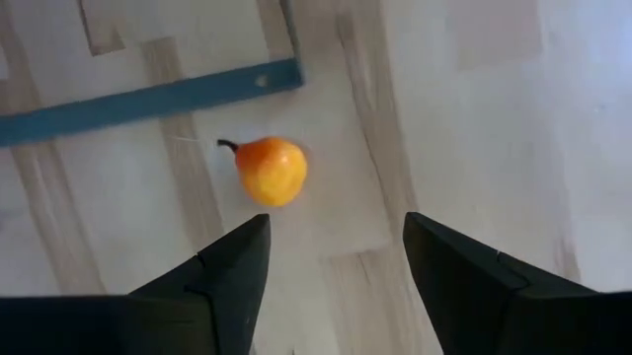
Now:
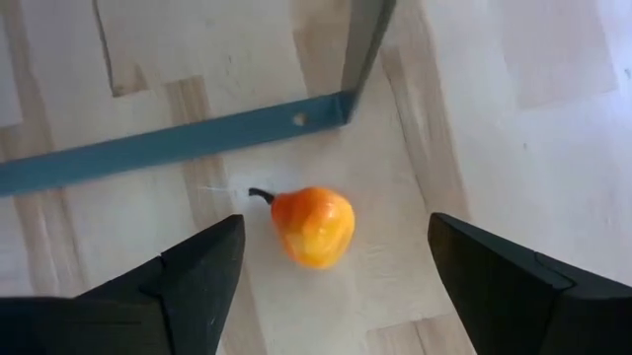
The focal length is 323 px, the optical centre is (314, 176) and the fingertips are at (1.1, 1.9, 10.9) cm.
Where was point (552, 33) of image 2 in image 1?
out of view
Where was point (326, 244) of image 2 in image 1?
[279, 185]
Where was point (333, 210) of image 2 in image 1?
[285, 157]
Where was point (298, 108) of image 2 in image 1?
[260, 71]
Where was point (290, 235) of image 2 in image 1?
[250, 178]
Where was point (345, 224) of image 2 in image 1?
[296, 169]
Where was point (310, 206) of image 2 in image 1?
[267, 154]
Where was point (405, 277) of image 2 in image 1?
[351, 216]
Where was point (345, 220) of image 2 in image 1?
[296, 165]
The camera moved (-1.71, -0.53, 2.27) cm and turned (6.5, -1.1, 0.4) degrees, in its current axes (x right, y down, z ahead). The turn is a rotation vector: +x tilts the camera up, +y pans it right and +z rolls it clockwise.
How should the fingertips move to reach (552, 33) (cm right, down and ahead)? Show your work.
In image 1: out of view, so can't triangulate
Estimated depth ~ 14.0 cm
Right of the camera ~ 10.5 cm
Down from the camera ~ -6.3 cm
From the fingertips = (right, down, depth) - fingertips = (10.5, -6.3, 14.0) - (1.1, 1.9, 10.9) = (9.4, -8.2, 3.1) cm
Between the fingers? no
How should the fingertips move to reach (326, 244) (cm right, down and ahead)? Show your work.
In image 1: (279, 185)
Lens distortion: small
Without the rotation = (279, 185) rotated by (-6.5, 1.1, -0.4) degrees = (285, 222)
Shift in x = 285 - 326 = -41 px
Pixels from centre = 285 - 314 = -29 px
Depth = (focal length * move right - pixels from centre * move ahead) / shift = (323 * (-1.71) - (-29) * 2.27) / (-41) = (-552.33 - (-65.83)) / (-41) = -486.5 / (-41) = 11.9 cm
Right of the camera = (x - centre x) * depth / focal length = (326 - 314) * 11.9 / 323 = 0.4 cm
Down from the camera = (y - centre y) * depth / focal length = (244 - 176) * 11.9 / 323 = 2.5 cm
From the fingertips = (right, down, depth) - fingertips = (0.4, 2.5, 11.9) - (1.1, 1.9, 10.9) = (-0.7, 0.6, 1.0) cm
Between the fingers? maybe
